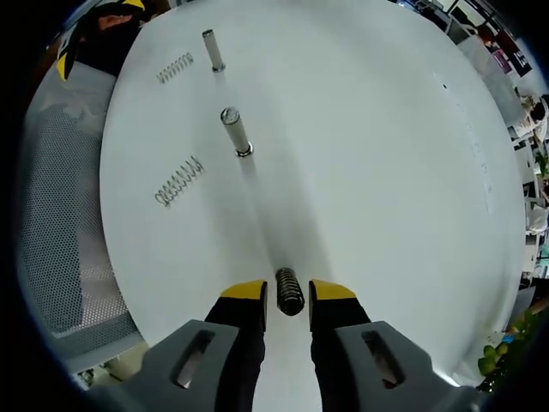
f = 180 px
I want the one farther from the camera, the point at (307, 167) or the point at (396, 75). point at (396, 75)
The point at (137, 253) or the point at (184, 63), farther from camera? point at (184, 63)
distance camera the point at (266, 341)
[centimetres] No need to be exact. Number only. 13
